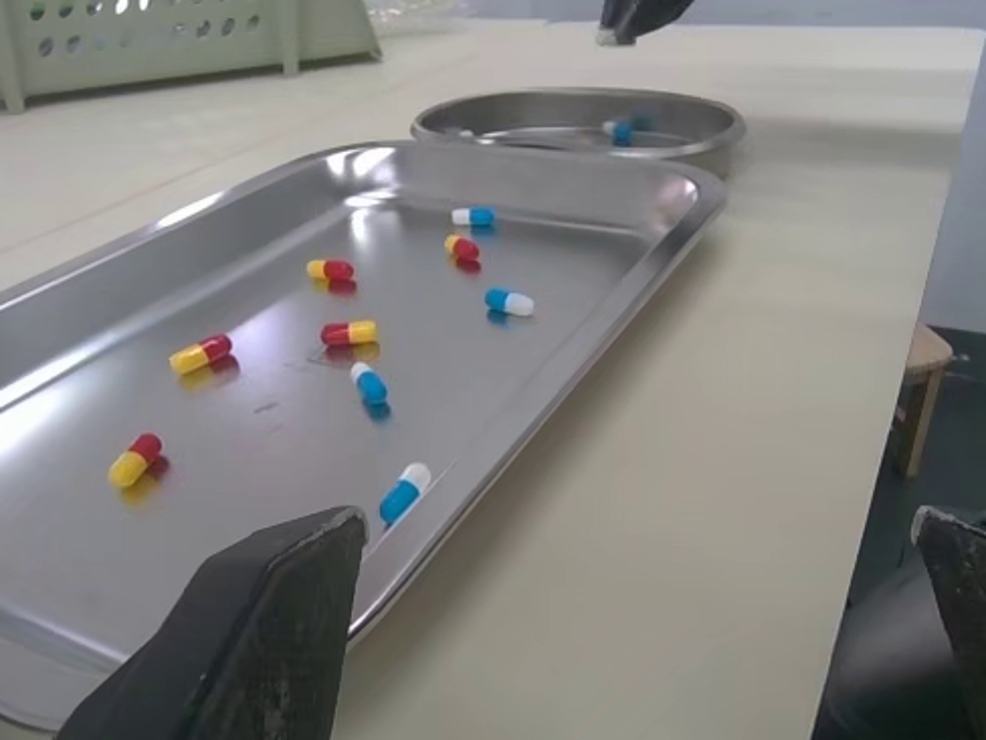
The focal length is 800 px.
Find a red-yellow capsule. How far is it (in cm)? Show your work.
Pixel: (215, 346)
Edge pixels: (171, 367), (230, 341)
Span in the image = √((230 - 171)² + (367 - 341)²) = 64 px
Physical span ≈ 2.1 cm
Depth = focal length × physical span / span in the image = 800 × 2.1 / 64 = 26.2 cm
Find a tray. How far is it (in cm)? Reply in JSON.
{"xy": [534, 112], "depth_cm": 46.9}
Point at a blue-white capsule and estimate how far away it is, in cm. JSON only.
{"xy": [502, 300], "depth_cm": 28.8}
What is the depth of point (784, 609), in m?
0.17
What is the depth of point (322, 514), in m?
0.10
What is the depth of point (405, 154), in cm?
38.4
